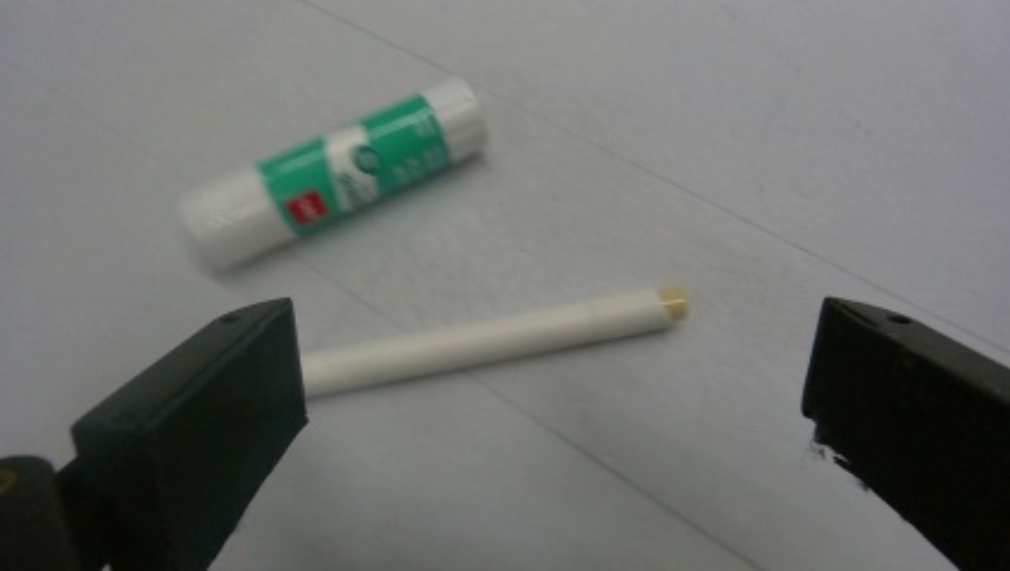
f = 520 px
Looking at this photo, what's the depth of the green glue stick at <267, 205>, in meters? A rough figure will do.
0.16 m
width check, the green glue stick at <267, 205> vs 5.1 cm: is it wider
no
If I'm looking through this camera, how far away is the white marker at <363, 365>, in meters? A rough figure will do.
0.15 m
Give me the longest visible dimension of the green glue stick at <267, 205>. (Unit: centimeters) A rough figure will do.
10 cm
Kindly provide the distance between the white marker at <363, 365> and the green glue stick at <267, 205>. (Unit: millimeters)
58 mm
